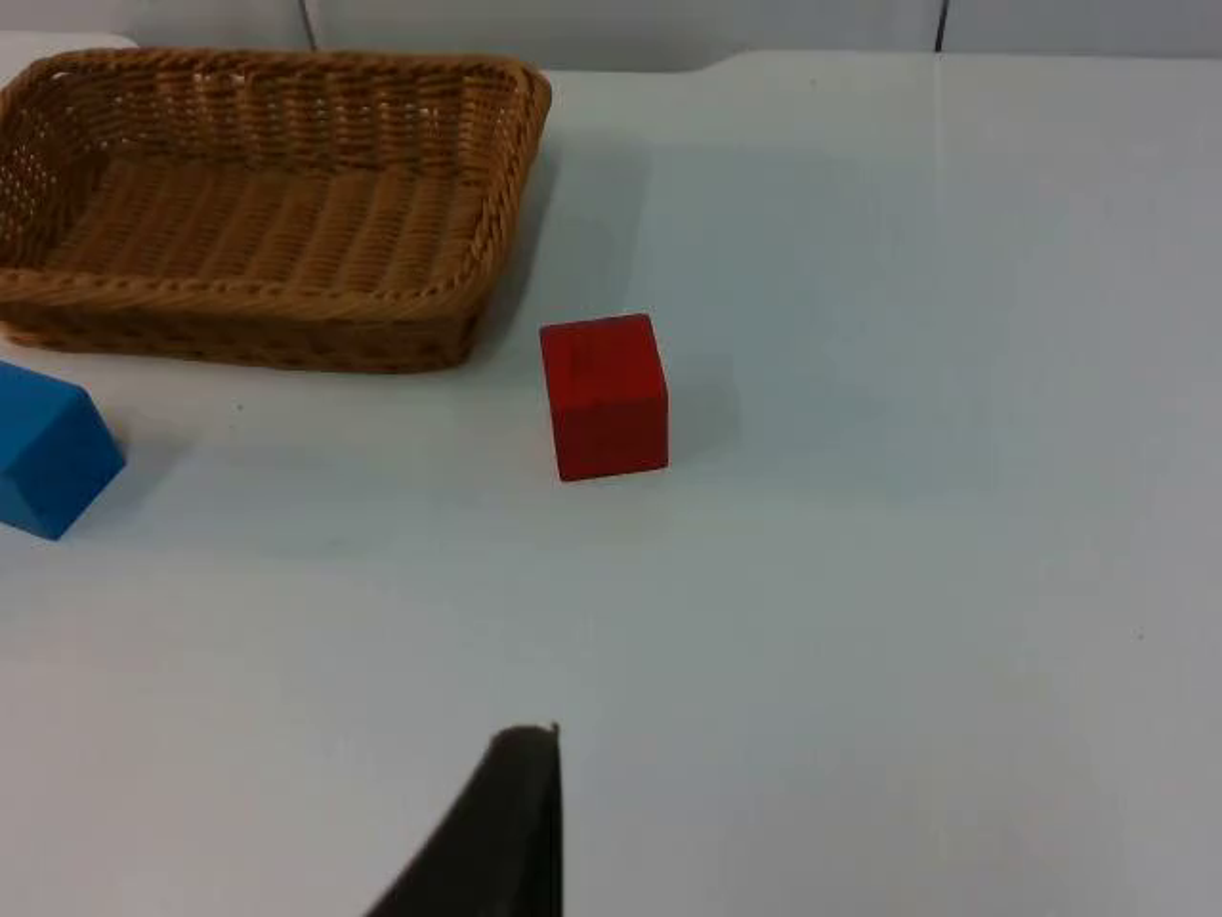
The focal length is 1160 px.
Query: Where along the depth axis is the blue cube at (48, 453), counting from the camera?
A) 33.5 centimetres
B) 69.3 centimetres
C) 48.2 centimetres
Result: C
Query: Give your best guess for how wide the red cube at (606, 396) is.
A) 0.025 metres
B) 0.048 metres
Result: B
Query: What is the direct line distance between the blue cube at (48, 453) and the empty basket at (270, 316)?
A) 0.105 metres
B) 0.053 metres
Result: A
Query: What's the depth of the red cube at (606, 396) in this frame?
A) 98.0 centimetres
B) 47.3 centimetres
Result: B
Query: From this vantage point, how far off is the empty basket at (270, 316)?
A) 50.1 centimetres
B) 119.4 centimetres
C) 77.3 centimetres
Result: A
